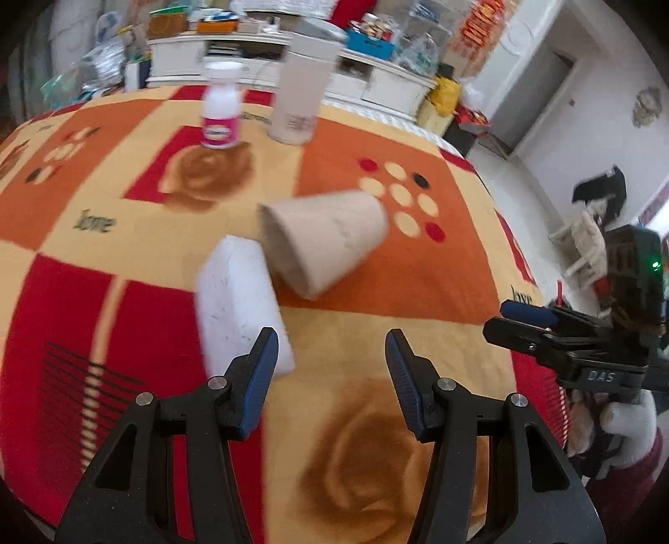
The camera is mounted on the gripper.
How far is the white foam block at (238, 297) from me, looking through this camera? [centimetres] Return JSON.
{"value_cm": 13.6}

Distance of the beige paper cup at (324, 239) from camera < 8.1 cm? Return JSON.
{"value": false}

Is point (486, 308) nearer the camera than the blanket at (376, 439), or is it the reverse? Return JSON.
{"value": "blanket at (376, 439)"}

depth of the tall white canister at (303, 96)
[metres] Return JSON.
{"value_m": 0.257}

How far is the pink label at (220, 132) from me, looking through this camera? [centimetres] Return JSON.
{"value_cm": 25.3}

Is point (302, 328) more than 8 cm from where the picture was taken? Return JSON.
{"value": true}

